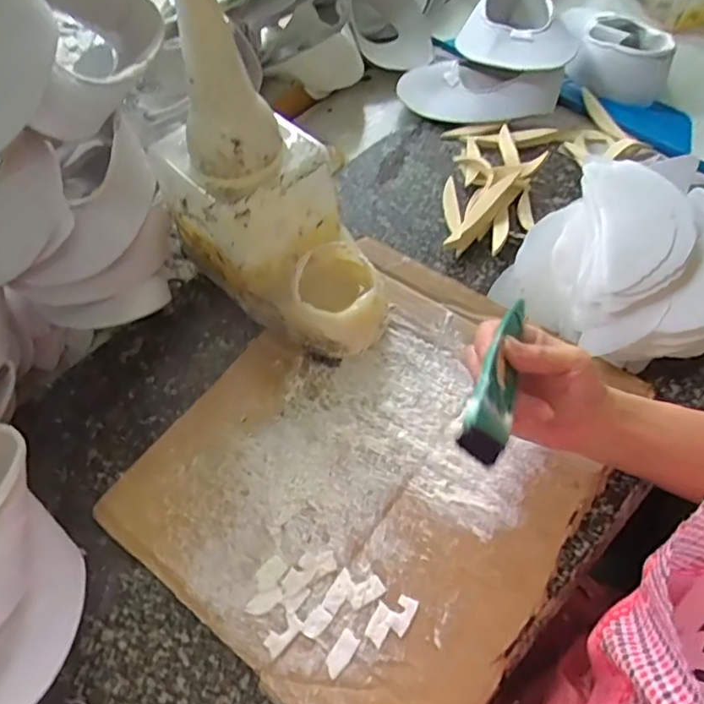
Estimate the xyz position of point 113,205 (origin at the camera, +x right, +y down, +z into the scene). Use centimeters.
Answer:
(-19.3, -11.8, 46.3)

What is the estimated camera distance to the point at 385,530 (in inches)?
15.62

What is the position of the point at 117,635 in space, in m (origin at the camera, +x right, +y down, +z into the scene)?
(-0.152, 0.182, 0.375)

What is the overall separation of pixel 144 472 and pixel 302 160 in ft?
0.841

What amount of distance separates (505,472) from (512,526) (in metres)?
0.038

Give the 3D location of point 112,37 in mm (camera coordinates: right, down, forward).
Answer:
(-202, -265, 479)

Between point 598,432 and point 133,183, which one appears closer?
point 598,432

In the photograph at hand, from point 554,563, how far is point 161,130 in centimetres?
54.9

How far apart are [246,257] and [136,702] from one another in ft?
0.986

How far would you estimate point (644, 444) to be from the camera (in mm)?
378

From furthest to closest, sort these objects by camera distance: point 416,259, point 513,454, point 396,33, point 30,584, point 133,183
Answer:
point 396,33 → point 416,259 → point 133,183 → point 513,454 → point 30,584

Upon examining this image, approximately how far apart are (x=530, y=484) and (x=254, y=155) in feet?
0.990

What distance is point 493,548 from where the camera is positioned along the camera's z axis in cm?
39.3

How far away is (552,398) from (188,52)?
320 millimetres

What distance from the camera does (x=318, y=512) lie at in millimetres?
402

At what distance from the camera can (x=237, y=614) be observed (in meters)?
0.373

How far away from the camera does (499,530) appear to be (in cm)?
39.8

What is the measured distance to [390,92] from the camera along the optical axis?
0.687m

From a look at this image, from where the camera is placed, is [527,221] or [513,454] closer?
[513,454]

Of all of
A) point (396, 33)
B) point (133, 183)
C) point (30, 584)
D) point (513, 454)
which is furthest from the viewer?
point (396, 33)

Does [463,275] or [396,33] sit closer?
[463,275]

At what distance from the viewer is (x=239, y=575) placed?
0.385 m

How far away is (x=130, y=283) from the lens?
475mm
